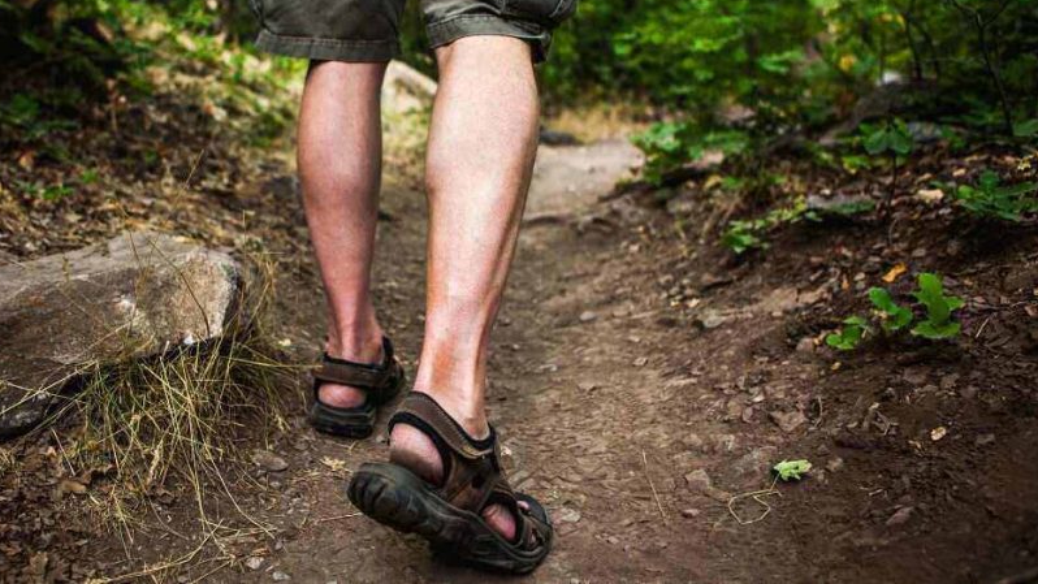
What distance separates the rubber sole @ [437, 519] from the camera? Somewhere near 82.8 cm.
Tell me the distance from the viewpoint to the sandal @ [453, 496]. It's 85.8 cm away.
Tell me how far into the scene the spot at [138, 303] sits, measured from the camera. It's roughly 114.4 cm from the lens.
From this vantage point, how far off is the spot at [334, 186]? Roughly 113.4 cm from the viewpoint.
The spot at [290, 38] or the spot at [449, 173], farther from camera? the spot at [290, 38]
